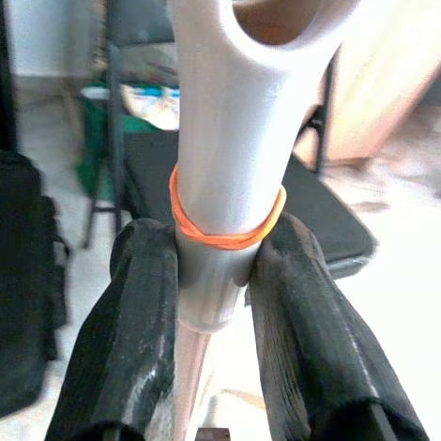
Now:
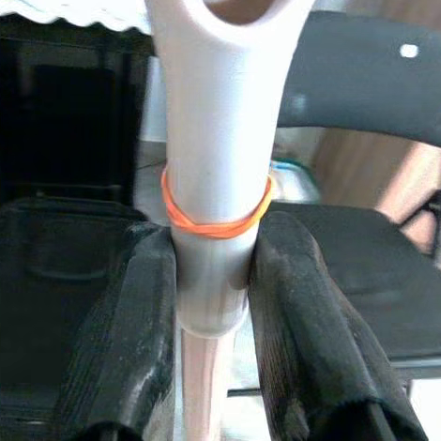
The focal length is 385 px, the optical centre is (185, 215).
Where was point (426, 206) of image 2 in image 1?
[310, 123]
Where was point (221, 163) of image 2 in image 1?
moved
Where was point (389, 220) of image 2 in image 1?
hidden
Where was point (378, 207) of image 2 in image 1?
hidden
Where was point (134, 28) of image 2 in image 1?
out of view
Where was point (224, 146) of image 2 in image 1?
moved
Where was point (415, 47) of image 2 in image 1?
out of view
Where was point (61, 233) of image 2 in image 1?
out of view
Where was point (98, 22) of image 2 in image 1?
out of view
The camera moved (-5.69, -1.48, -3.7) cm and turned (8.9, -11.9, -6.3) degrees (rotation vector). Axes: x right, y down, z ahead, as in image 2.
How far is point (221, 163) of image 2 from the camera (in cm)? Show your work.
Same point in image 1: it moved, so can't triangulate
Depth by eye ≈ 6.9 cm
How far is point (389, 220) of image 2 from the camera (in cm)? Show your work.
Same point in image 1: hidden, so can't triangulate
Depth by eye ≈ 80.4 cm
